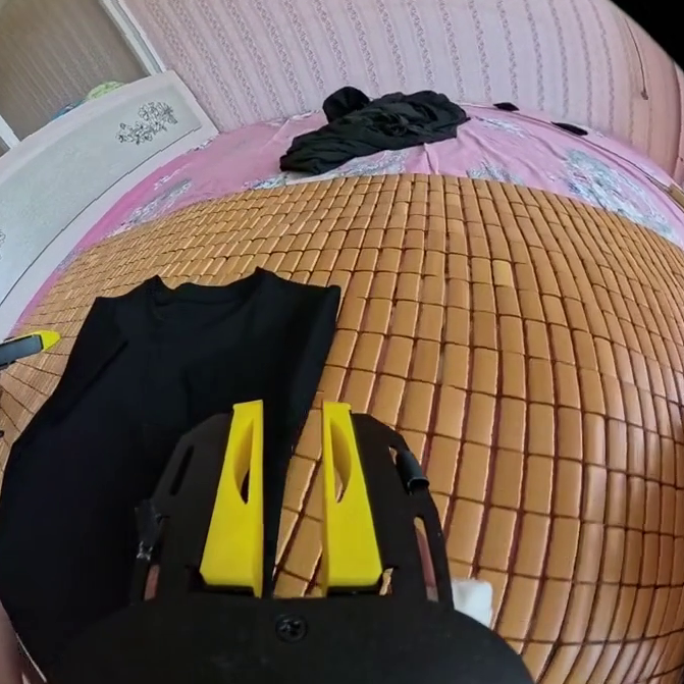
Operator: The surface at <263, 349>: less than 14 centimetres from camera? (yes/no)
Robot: No
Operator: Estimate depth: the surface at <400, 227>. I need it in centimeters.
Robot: Around 31.0 centimetres
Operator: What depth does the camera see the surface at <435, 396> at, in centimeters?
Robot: Around 18.6 centimetres
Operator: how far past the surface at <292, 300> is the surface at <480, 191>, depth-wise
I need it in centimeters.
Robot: Around 9.4 centimetres
